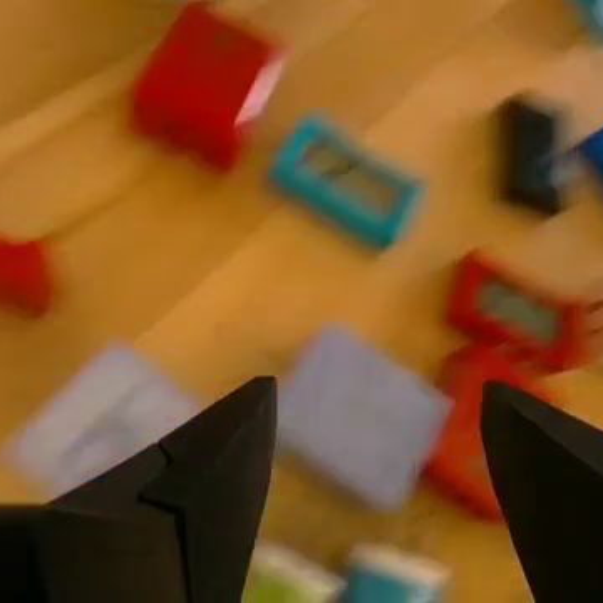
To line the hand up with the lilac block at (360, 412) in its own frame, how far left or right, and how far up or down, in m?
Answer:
Right: 0.002 m / down: 0.045 m
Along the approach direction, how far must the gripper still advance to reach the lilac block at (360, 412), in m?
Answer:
0.070 m
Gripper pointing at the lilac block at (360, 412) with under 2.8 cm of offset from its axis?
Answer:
Nope
